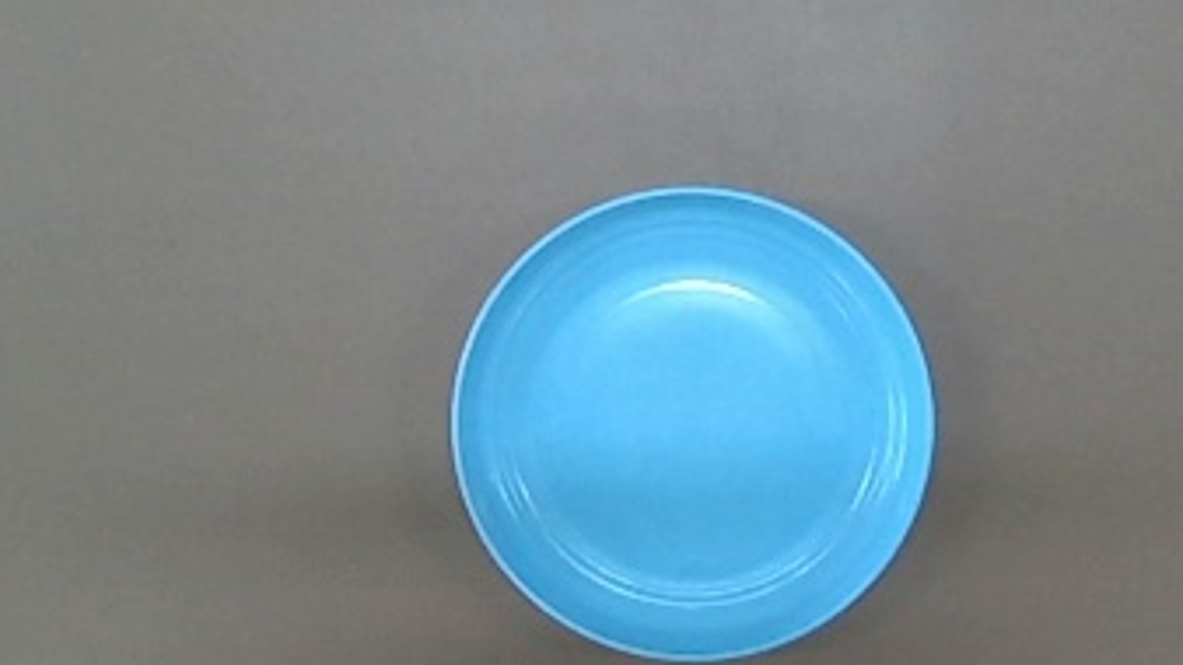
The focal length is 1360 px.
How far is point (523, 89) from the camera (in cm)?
56.2
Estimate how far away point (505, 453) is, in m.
0.572
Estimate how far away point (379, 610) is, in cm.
59.5
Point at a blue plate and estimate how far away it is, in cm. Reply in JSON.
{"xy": [694, 390], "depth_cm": 57.6}
